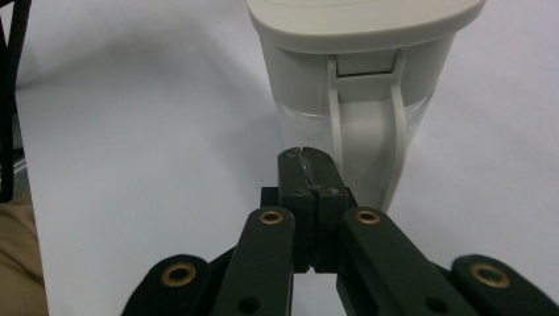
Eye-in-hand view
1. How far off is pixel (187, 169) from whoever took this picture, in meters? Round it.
0.20 meters
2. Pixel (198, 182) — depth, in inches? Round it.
8 inches
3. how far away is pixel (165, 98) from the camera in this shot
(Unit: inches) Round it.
9 inches
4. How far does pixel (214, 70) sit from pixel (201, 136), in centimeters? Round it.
7 centimeters
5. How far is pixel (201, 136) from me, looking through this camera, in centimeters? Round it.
21 centimeters
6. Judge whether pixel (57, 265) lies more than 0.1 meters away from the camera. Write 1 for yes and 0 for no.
1
